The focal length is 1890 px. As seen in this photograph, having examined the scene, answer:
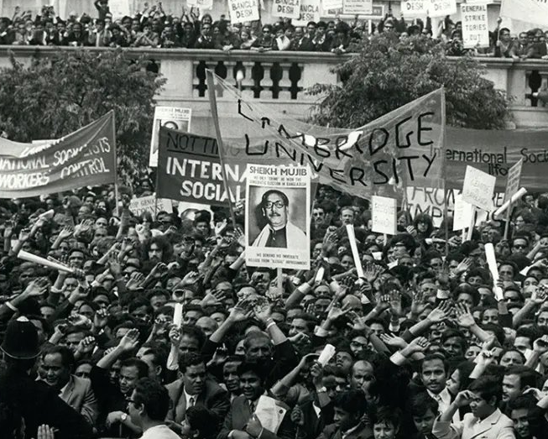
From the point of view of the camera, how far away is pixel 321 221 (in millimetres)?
21656

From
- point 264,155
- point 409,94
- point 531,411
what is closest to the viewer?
point 531,411

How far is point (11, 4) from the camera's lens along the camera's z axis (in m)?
39.5

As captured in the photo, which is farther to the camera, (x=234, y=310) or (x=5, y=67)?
(x=5, y=67)

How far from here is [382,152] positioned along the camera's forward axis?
61.1 feet

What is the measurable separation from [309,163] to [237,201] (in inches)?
31.6

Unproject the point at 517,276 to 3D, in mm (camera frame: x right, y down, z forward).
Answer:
(2241, 526, 17427)

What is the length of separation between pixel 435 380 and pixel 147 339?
245 centimetres

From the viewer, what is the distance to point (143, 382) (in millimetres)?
8752

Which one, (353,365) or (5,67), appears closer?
(353,365)

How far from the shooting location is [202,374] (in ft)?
34.4

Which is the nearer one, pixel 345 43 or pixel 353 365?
pixel 353 365

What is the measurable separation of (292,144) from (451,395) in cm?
822

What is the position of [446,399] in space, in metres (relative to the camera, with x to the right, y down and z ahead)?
(0.95, 1.00, 10.50)

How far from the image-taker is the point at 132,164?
31.2m

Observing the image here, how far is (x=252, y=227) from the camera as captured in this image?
49.2ft

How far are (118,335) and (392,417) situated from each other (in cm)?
304

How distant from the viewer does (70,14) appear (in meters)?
37.8

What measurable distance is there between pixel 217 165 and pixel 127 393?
8432 millimetres

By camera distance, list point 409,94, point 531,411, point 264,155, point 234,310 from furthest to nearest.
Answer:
point 409,94 > point 264,155 > point 234,310 > point 531,411

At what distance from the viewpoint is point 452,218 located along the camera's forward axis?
78.6 feet

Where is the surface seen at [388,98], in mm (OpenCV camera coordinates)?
(1890, -2001, 31305)

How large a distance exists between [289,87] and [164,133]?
56.1ft
